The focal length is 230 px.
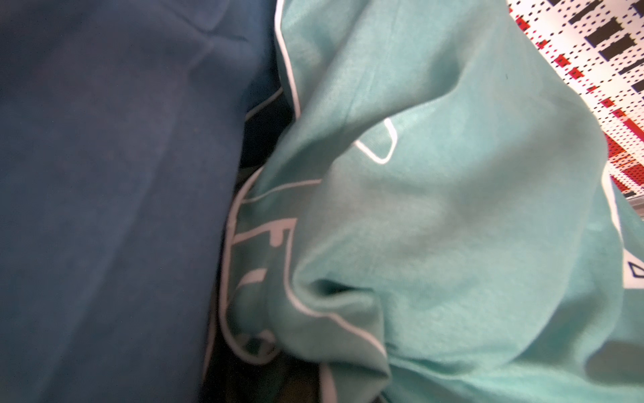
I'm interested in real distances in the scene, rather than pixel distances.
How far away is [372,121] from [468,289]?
0.064 m

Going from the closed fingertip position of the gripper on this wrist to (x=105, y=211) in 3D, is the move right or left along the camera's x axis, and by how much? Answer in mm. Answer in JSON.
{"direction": "left", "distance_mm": 51}

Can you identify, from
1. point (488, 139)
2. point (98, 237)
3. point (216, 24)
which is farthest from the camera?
point (488, 139)

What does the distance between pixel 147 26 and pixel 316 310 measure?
0.090 m

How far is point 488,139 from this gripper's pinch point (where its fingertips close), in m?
0.106

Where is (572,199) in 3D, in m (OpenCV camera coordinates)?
(0.113, 0.000, 0.101)

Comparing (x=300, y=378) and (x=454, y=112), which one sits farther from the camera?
(x=454, y=112)

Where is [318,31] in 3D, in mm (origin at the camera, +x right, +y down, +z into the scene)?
(-2, -64, 91)

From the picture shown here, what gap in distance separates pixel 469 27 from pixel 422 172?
0.239 ft

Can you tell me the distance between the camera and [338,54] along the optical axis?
0.274 feet

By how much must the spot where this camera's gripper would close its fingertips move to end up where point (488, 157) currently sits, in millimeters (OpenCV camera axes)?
(71, -67, 2)

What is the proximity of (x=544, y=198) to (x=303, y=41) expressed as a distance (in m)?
0.120

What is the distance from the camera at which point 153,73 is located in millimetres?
62

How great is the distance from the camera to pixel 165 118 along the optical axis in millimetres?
62

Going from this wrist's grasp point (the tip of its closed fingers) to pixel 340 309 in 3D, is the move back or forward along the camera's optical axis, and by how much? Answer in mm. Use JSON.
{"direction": "back", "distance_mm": 26}

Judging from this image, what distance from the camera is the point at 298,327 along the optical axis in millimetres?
69

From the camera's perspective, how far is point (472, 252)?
7.5cm

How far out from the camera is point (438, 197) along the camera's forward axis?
0.081m

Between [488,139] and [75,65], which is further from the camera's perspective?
[488,139]

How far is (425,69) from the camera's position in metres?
0.094

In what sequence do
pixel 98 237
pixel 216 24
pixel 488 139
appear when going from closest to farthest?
pixel 98 237 → pixel 216 24 → pixel 488 139

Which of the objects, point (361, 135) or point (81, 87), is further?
point (361, 135)

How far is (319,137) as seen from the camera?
81mm

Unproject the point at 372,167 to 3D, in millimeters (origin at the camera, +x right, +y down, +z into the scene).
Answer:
(17, -11, 79)

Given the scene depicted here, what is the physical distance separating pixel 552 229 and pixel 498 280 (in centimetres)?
4.0

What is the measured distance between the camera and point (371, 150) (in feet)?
0.260

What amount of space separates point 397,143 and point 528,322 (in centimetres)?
7.5
